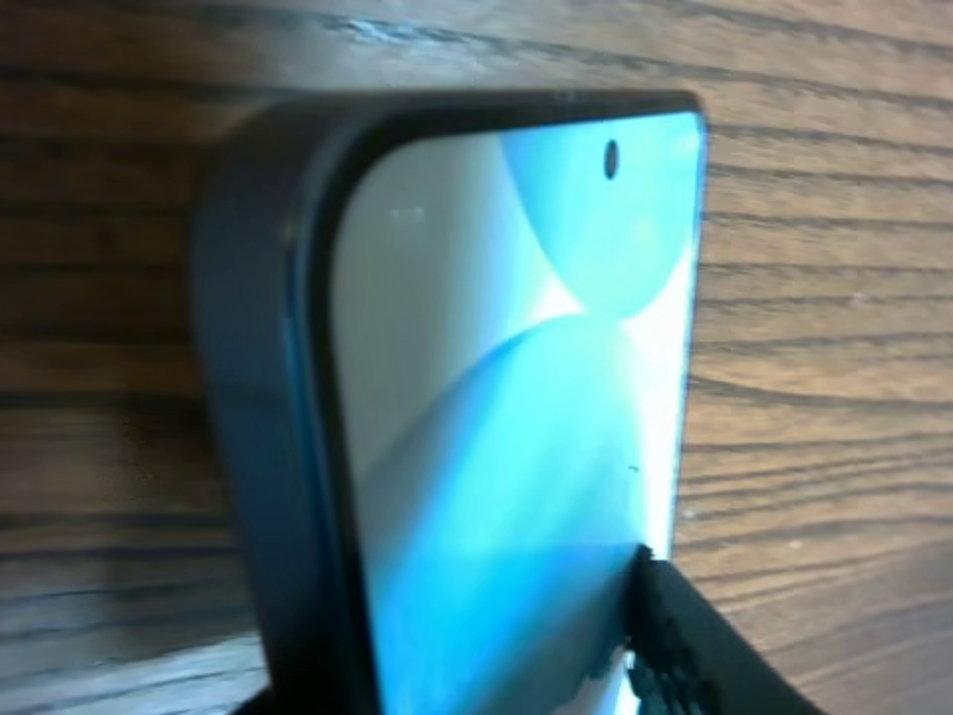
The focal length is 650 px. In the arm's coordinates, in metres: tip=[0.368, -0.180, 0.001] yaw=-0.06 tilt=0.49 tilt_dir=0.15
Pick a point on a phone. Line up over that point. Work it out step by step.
Phone: pixel (445, 245)
Where the gripper would land: (535, 587)
Error right in the picture ≈ -0.016 m
Error up in the picture ≈ 0.054 m
Picture right, in the arm's axes = (cos(yaw), sin(yaw)) = (cos(-0.06), sin(-0.06)) = (0.998, -0.060)
Picture up, in the arm's axes = (-sin(yaw), cos(yaw)) = (0.060, 0.998)
Move = error right * picture right + error up * picture up = -0.016 * (0.998, -0.060) + 0.054 * (0.060, 0.998) = (-0.013, 0.055) m
New position = tip + move = (0.368, -0.180) + (-0.013, 0.055) = (0.355, -0.125) m
Length of the move = sqrt((-0.013)^2 + 0.055^2) = 0.057 m
Lined up already (within 0.02 m)? 0.057 >= 0.02, so no
